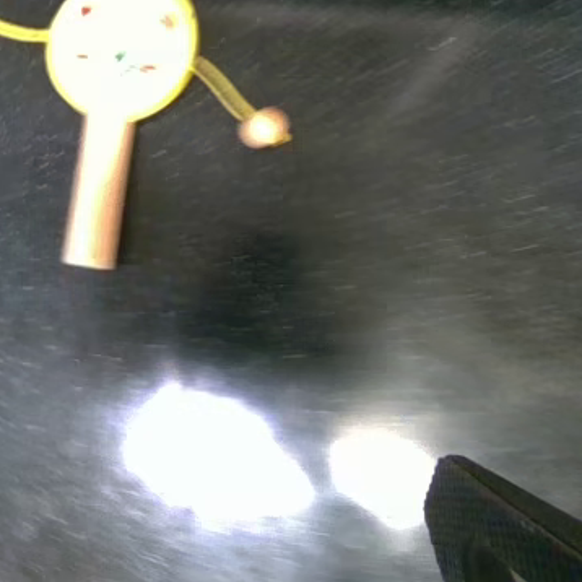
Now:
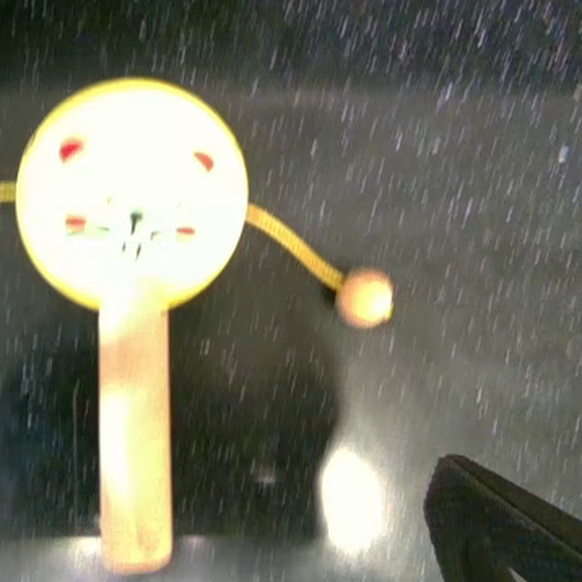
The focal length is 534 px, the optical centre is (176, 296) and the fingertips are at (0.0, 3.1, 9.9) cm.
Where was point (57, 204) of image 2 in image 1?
[74, 44]
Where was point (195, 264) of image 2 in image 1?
[151, 89]
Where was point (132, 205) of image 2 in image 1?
[118, 49]
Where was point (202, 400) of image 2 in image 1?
[152, 186]
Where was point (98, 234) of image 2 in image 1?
[95, 66]
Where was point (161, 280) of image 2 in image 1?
[131, 100]
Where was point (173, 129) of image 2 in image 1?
[149, 2]
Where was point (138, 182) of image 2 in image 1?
[125, 34]
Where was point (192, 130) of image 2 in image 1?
[162, 3]
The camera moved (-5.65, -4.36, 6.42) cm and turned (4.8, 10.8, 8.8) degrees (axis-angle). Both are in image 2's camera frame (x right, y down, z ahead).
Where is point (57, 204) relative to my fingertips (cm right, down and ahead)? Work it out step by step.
Match in image 1: (74, 44)
Lens distortion: small
With the camera's turn undone = (74, 44) rotated by (-4.8, -10.8, -8.8) degrees = (-66, 110)
Shift in x = -66 - 57 = -123 px
Pixels from centre = -66 - 176 = -242 px
Depth = (focal length * move right - pixels from centre * move ahead) / shift = (534 * (-5.65) - (-242) * 6.42) / (-123) = (-3017.1 - (-1553.64)) / (-123) = -1463.46 / (-123) = 11.9 cm
Right of the camera = (x - centre x) * depth / focal length = (57 - 176) * 11.9 / 534 = -2.7 cm
Down from the camera = (y - centre y) * depth / focal length = (204 - 296) * 11.9 / 534 = -2.1 cm
From the fingertips = (right, down, depth) - fingertips = (-2.7, -2.1, 11.9) - (0.0, 3.1, 9.9) = (-2.7, -5.2, 2.0) cm
Would the fingertips close on that exact spot? no
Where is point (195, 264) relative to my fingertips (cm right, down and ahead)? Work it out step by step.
Match in image 1: (151, 89)
Lens distortion: small
With the camera's turn undone = (151, 89) rotated by (-4.8, -10.8, -8.8) degrees = (22, 147)
Shift in x = 22 - 195 = -173 px
Pixels from centre = 22 - 176 = -154 px
Depth = (focal length * move right - pixels from centre * move ahead) / shift = (534 * (-5.65) - (-154) * 6.42) / (-173) = (-3017.1 - (-988.68)) / (-173) = -2028.42 / (-173) = 11.7 cm
Right of the camera = (x - centre x) * depth / focal length = (195 - 176) * 11.7 / 534 = 0.4 cm
Down from the camera = (y - centre y) * depth / focal length = (264 - 296) * 11.7 / 534 = -0.7 cm
From the fingertips = (right, down, depth) - fingertips = (0.4, -0.7, 11.7) - (0.0, 3.1, 9.9) = (0.4, -3.8, 1.8) cm
Would the fingertips close on that exact spot? no
